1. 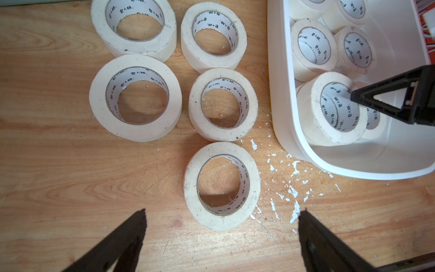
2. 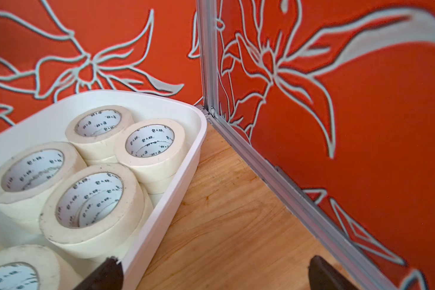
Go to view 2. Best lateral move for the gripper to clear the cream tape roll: right.
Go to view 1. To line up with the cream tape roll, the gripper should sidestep left.
